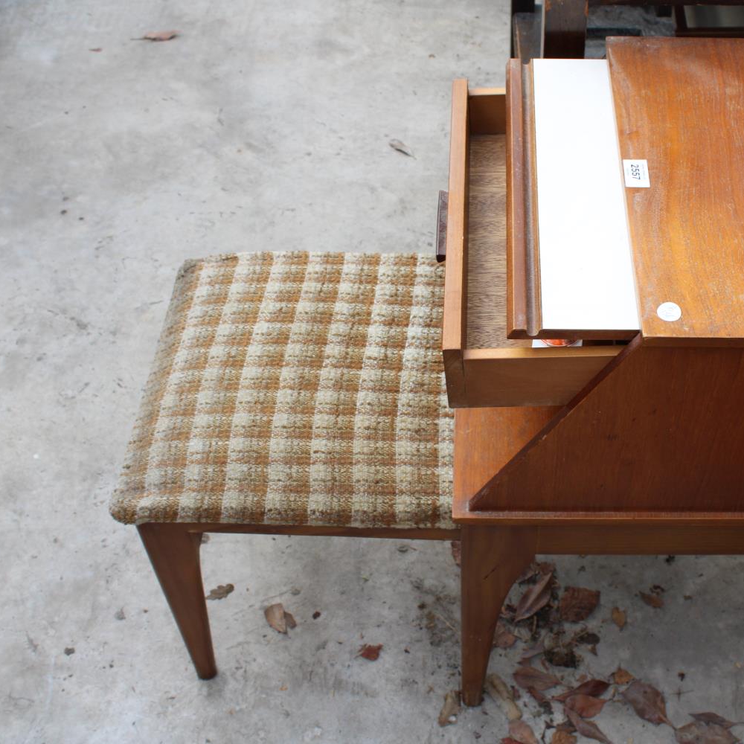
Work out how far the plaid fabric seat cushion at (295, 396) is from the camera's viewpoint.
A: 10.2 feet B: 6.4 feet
B
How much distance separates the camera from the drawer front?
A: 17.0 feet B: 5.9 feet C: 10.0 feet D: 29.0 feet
B
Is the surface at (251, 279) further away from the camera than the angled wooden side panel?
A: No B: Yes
B
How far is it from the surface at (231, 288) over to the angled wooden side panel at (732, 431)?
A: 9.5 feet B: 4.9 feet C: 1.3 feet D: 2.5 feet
D
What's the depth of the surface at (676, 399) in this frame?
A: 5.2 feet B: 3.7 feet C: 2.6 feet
A
